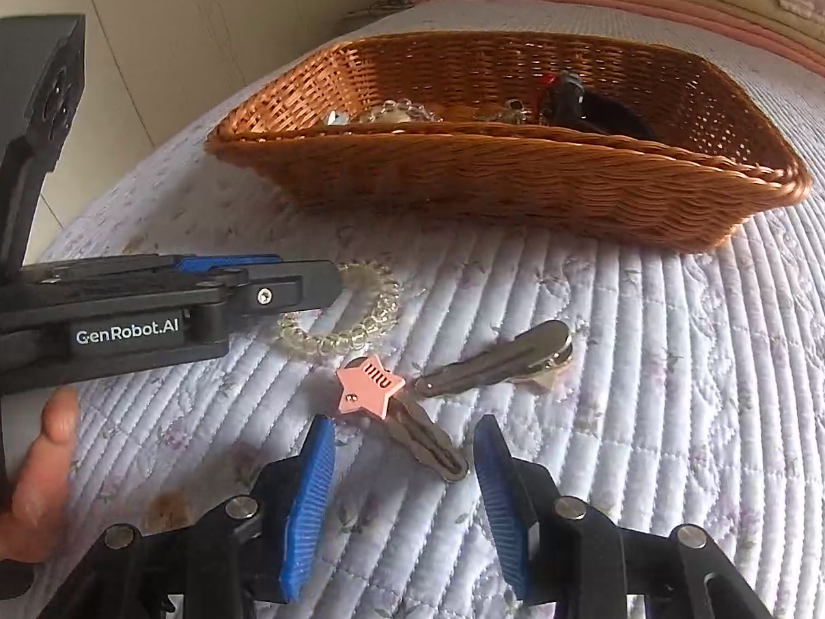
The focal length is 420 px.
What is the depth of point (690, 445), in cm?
11.3
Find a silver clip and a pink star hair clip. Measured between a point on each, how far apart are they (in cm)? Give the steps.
Silver clip: at (498, 355), depth ≈ 14.2 cm
Pink star hair clip: at (371, 389), depth ≈ 13.8 cm
Offset in the image plane ≈ 4.4 cm
Depth offset = 14.2 - 13.8 = 0.4 cm
Total distance = sqrt(offset in the image plane^2 + depth offset^2) = sqrt(4.4^2 + 0.4^2) = 4.4 cm
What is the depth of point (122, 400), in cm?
16.3
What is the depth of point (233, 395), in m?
0.156
